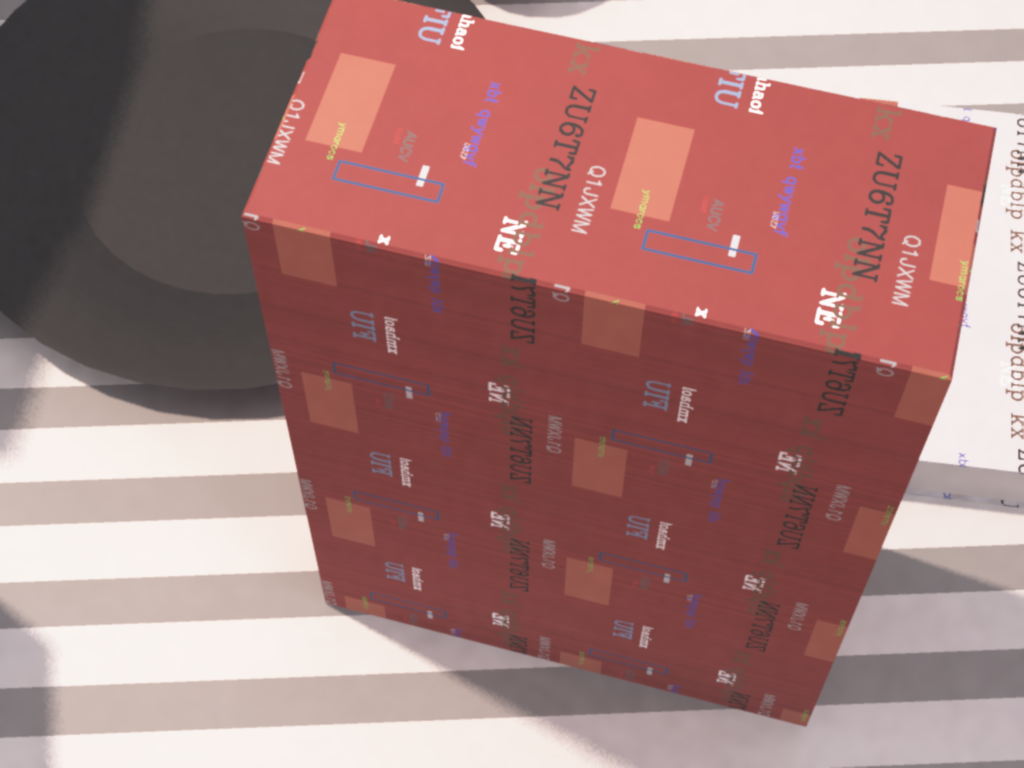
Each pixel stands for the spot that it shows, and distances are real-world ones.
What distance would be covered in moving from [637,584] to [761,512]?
0.211ft

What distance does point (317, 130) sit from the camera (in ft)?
1.300

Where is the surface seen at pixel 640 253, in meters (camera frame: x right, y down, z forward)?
(0.027, -0.027, 0.381)

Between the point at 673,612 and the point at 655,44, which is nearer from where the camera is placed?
the point at 673,612

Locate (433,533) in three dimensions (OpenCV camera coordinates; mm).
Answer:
(-21, 40, 498)

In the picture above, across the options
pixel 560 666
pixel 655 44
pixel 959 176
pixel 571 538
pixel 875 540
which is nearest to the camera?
pixel 959 176

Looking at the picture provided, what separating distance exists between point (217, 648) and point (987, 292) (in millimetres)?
269

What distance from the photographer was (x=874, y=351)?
36.9 centimetres

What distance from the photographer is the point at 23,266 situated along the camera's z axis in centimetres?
61.2

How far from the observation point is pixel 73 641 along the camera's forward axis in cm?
55.9

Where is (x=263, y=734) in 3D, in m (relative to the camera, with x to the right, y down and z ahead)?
(-0.074, 0.104, 0.545)

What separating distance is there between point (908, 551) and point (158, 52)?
0.319 meters

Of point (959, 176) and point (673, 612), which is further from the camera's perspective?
point (673, 612)

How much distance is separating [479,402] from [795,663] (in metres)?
0.138

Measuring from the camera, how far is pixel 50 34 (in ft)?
2.169

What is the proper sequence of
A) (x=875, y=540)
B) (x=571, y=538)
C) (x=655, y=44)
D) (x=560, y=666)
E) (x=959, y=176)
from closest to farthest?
(x=959, y=176) < (x=875, y=540) < (x=571, y=538) < (x=560, y=666) < (x=655, y=44)

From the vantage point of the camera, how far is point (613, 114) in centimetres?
39.9

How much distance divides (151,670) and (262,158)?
18.9 centimetres

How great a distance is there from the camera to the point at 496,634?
54.9 cm

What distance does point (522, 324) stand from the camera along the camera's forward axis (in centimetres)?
39.3

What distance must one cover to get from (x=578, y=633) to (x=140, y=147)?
24.5cm

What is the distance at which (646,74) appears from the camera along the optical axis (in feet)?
1.326
